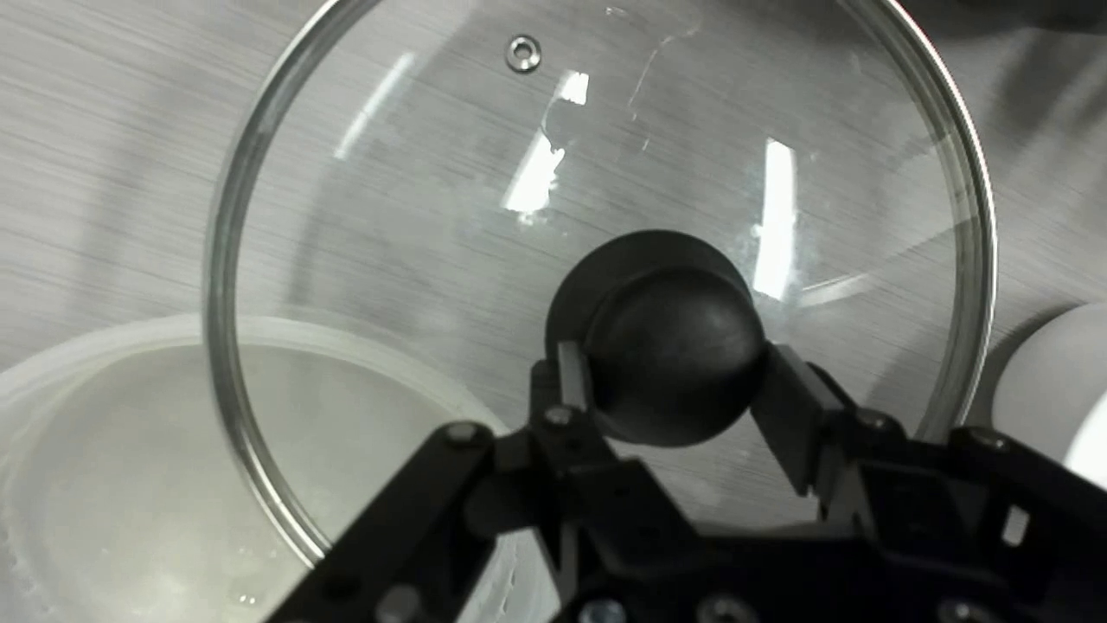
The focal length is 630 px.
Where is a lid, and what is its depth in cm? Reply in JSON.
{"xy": [478, 135], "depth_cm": 25.7}
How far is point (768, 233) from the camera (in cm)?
29.5
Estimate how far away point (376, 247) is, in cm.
26.9
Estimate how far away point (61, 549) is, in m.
0.283
